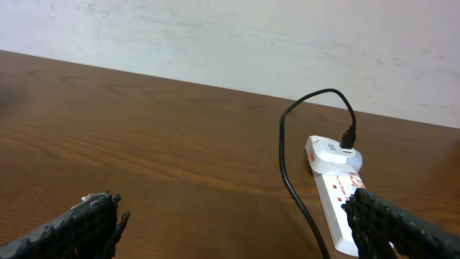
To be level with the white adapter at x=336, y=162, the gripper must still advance 206 millimeters.
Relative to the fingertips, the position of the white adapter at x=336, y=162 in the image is higher.
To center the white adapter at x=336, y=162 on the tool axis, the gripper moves 151 millimeters to the right and 108 millimeters down.
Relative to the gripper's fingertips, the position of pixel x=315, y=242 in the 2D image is lower.
